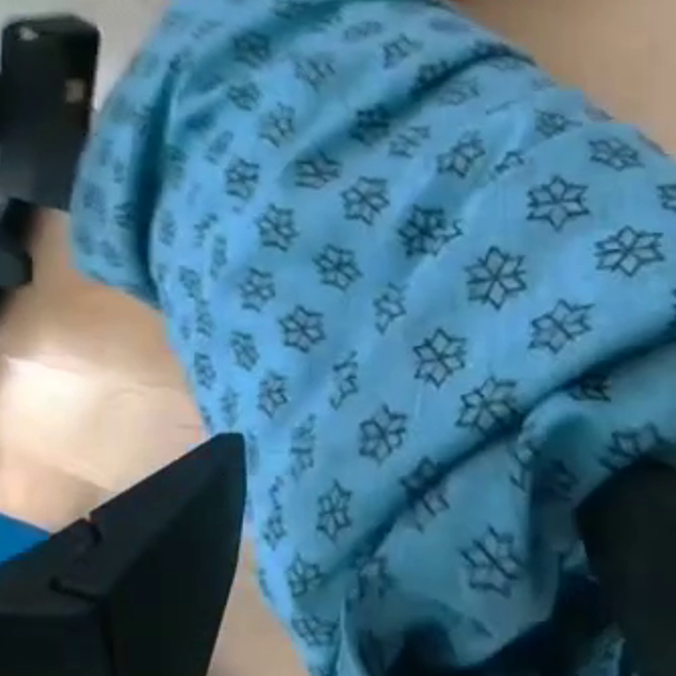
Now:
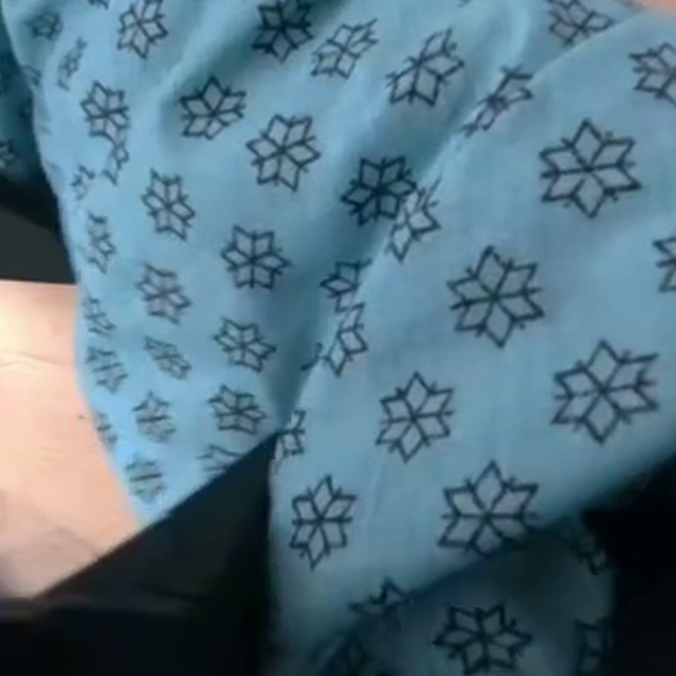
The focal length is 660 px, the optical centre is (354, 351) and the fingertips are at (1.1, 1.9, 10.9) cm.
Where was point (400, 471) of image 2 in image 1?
[434, 393]
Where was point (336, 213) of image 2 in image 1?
[395, 243]
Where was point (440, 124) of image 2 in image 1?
[467, 187]
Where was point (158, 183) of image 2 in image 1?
[273, 212]
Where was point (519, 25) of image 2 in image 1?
[519, 127]
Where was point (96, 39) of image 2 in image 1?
[241, 131]
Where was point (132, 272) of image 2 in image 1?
[239, 275]
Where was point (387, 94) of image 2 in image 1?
[436, 167]
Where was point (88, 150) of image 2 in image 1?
[221, 203]
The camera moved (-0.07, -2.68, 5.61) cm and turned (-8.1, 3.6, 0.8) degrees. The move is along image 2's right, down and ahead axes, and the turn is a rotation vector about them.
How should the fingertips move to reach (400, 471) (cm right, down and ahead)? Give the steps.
Same point in image 1: (434, 393)
Lens distortion: small
Without the rotation = (434, 393) rotated by (8.1, -3.6, -0.8) degrees = (392, 299)
Parallax in y = 299 − 471 = -172 px
Pixels from centre = 299 − 351 = -52 px
Depth = (focal length × move down − pixels from centre × move ahead) / parallax = (660 × (-2.68) − (-52) × 5.61) / (-172) = (-1768.8 − (-291.72)) / (-172) = -1477.08 / (-172) = 8.6 cm
Right of the camera = (x − centre x) × depth / focal length = (400 − 354) × 8.6 / 660 = 0.6 cm
Down from the camera = (y − centre y) × depth / focal length = (471 − 351) × 8.6 / 660 = 1.6 cm
From the fingertips = (right, down, depth) − fingertips = (0.6, 1.6, 8.6) − (1.1, 1.9, 10.9) = (-0.5, -0.3, -2.3) cm
Is that point where the fingertips would close? maybe
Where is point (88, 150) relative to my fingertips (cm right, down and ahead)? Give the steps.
Same point in image 1: (221, 203)
Lens distortion: small
Without the rotation = (221, 203) rotated by (8.1, -3.6, -0.8) degrees = (167, 100)
Parallax in x = 167 − 88 = 79 px
Pixels from centre = 167 − 354 = -187 px
Depth = (focal length × move right − pixels from centre × move ahead) / parallax = (660 × (-0.07) − (-187) × 5.61) / 79 = (-46.2 − (-1049.07)) / 79 = 1002.87 / 79 = 12.7 cm
Right of the camera = (x − centre x) × depth / focal length = (88 − 354) × 12.7 / 660 = -5.1 cm
Down from the camera = (y − centre y) × depth / focal length = (150 − 351) × 12.7 / 660 = -3.9 cm
From the fingertips = (right, down, depth) − fingertips = (-5.1, -3.9, 12.7) − (1.1, 1.9, 10.9) = (-6.2, -5.8, 1.8) cm
Is that point where the fingertips would close? no
